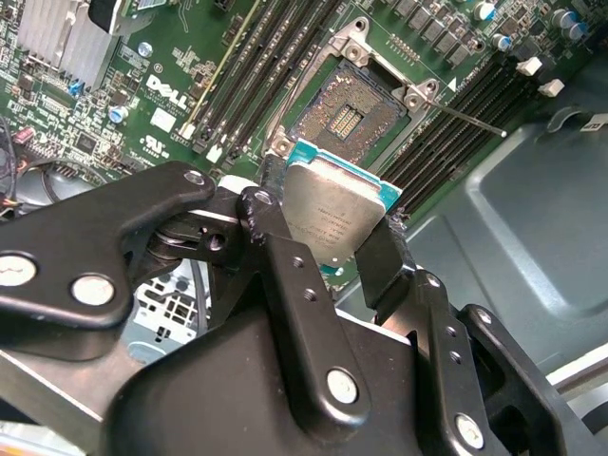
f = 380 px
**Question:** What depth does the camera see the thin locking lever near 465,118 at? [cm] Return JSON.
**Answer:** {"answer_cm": 23.3}

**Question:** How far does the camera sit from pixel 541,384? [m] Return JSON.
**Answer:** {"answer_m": 0.094}

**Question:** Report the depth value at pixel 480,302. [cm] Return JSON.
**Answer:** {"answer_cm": 19.7}

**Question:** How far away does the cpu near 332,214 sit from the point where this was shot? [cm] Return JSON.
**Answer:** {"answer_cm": 14.5}

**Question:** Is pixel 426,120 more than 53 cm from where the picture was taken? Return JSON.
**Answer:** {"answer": false}

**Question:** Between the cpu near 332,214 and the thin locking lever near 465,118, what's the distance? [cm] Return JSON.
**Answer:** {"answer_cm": 14.1}

